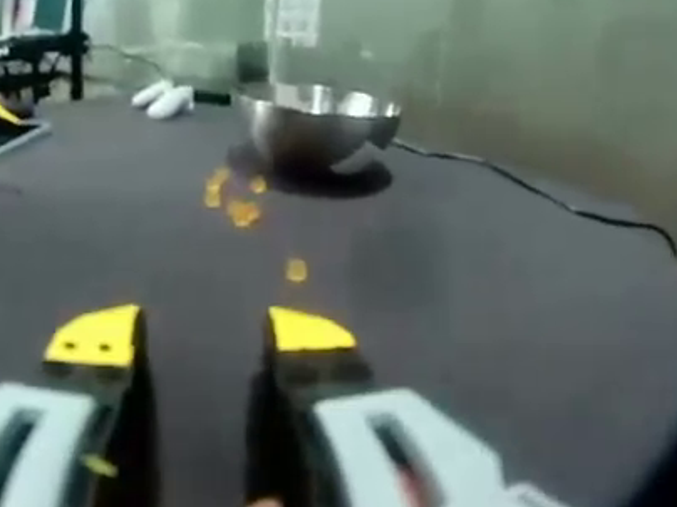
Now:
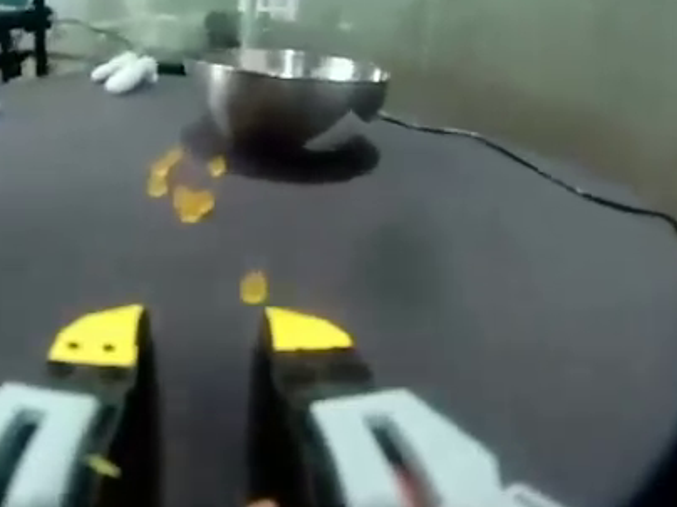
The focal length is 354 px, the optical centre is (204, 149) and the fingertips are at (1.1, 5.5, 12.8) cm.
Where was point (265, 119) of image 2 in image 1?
[299, 147]
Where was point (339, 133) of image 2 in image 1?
[359, 158]
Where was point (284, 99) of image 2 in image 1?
[314, 131]
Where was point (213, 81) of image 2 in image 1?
[256, 115]
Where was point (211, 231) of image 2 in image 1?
[259, 235]
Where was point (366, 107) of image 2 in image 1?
[381, 138]
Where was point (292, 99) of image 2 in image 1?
[321, 131]
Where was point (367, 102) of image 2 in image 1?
[383, 134]
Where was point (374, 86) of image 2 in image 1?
[388, 120]
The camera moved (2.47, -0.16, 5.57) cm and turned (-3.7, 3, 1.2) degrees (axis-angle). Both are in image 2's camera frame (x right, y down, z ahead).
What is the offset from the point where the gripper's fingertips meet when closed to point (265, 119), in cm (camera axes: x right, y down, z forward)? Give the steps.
Match in image 1: (299, 147)
Lens distortion: too large to triangulate
Depth ≈ 26.5 cm
Right of the camera = (x − centre x) × depth ÷ focal length = (265 − 204) × 26.5 ÷ 354 = 4.6 cm
Down from the camera = (y − centre y) × depth ÷ focal length = (119 − 149) × 26.5 ÷ 354 = -2.2 cm
From the fingertips = (right, down, depth) − fingertips = (4.6, -2.2, 26.5) − (1.1, 5.5, 12.8) = (3.5, -7.7, 13.7) cm
Between the fingers? no
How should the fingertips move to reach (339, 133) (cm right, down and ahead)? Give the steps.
Match in image 1: (359, 158)
Lens distortion: small
Without the rotation = (359, 158) rotated by (3.7, -3, -1.2) degrees = (337, 132)
Parallax in x = 337 − 339 = -2 px, too small to triangulate
Depth ≈ 26.7 cm
Right of the camera ≈ 10.8 cm
Down from the camera ≈ -1.3 cm
From the fingertips = (right, down, depth) − fingertips = (10.8, -1.3, 26.7) − (1.1, 5.5, 12.8) = (9.7, -6.8, 13.9) cm
Between the fingers? no
